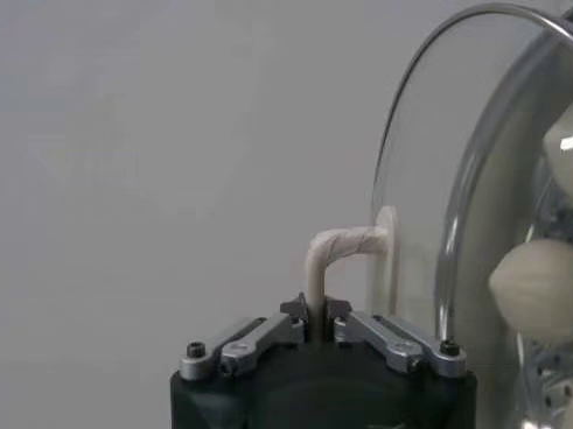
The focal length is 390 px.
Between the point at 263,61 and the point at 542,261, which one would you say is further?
the point at 263,61

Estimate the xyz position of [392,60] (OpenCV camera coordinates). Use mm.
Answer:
(158, -229, 566)

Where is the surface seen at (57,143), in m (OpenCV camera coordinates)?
(-0.346, -0.106, 0.581)

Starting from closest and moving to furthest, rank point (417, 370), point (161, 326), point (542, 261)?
point (417, 370) < point (542, 261) < point (161, 326)

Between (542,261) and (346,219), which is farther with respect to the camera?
(346,219)

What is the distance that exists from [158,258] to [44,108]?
290 millimetres

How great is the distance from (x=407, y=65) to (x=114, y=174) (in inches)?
18.22

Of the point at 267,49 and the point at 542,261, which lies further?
the point at 267,49

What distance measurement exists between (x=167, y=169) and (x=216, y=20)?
0.776 feet

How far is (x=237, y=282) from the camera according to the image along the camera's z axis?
0.552 metres

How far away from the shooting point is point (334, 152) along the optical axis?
560 mm

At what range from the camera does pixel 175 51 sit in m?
0.576

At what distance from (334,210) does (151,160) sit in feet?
0.915

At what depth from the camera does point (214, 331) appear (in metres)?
0.549

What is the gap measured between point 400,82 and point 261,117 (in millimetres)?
211

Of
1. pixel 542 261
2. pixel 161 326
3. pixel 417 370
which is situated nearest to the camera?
pixel 417 370

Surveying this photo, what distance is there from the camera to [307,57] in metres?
0.570

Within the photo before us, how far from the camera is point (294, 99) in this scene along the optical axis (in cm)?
56.6

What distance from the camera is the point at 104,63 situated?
0.584 metres

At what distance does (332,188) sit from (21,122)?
482mm

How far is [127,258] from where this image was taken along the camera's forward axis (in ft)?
1.832

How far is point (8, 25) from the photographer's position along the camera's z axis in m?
0.600

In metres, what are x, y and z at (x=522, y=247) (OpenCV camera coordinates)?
(0.179, 0.025, 0.287)
